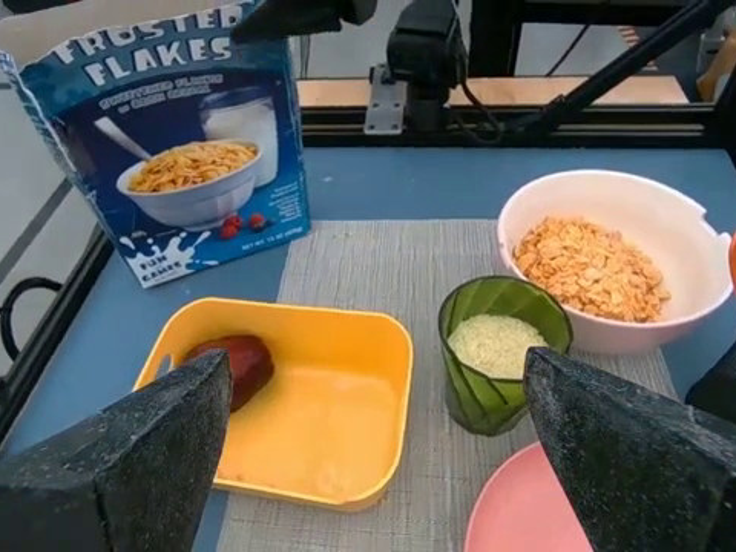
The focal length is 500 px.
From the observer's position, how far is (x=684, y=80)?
1.03 meters

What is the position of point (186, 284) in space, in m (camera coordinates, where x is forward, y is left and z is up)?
(0.531, 0.198, -0.009)

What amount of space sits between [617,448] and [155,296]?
0.52 meters

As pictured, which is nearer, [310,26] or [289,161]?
[310,26]

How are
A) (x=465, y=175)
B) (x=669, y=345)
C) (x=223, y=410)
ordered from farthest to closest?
(x=465, y=175), (x=669, y=345), (x=223, y=410)

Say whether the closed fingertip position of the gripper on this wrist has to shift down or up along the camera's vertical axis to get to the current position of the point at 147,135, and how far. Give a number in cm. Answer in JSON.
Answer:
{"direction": "up", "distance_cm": 14.5}

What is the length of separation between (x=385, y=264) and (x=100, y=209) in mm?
287

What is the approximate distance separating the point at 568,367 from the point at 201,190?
17.67 inches

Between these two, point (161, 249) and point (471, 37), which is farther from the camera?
point (471, 37)

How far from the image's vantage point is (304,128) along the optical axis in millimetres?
684

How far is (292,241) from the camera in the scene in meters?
0.56

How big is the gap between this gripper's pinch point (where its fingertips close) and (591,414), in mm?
41

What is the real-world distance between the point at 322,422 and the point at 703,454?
0.38 metres

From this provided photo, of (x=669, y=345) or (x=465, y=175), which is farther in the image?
(x=465, y=175)

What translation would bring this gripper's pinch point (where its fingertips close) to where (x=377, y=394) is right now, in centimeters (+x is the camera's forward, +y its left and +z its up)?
(32.0, -0.3, -8.3)

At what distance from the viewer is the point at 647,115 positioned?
64.7cm

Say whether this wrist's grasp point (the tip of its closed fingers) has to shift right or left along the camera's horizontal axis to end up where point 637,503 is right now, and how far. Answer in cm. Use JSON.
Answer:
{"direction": "right", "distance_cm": 3.6}

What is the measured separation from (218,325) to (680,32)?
56.0cm

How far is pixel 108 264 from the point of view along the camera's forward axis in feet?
1.83

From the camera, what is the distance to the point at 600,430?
85 mm

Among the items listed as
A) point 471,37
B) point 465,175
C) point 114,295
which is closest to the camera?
point 114,295

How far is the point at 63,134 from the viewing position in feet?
1.33

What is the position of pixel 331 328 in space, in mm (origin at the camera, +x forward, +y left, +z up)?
(410, 31, -44)

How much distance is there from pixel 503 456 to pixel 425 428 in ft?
0.21

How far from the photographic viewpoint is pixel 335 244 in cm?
55.7

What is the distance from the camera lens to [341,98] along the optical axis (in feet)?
2.40

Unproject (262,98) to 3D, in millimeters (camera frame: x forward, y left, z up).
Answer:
(452, 97, 163)
